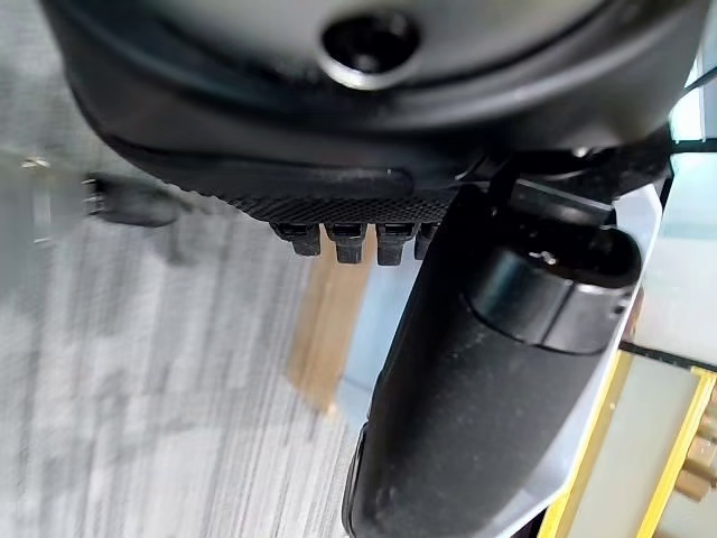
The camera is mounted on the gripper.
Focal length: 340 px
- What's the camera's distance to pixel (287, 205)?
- ~94 mm
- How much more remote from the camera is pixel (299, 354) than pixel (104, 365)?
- ~187 mm
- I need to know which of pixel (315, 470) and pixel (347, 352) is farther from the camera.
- pixel (315, 470)
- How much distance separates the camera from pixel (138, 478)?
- ~612 mm
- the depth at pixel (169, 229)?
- ~533 mm
